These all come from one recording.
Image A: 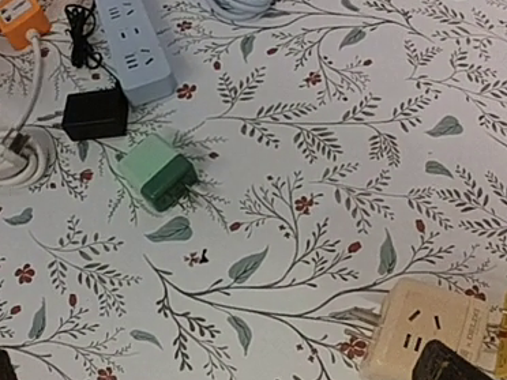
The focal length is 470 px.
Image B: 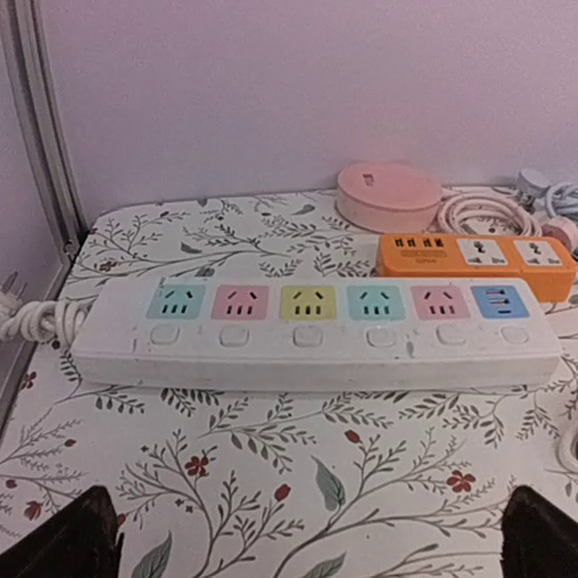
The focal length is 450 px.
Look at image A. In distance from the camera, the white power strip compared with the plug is farther.
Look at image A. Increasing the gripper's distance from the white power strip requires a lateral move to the right.
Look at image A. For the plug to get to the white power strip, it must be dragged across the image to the left.
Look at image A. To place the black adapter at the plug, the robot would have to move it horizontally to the right in the image.
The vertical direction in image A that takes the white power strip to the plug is down.
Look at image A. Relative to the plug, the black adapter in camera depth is farther.
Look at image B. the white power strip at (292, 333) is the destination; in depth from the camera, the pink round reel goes closer
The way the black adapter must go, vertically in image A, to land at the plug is down.
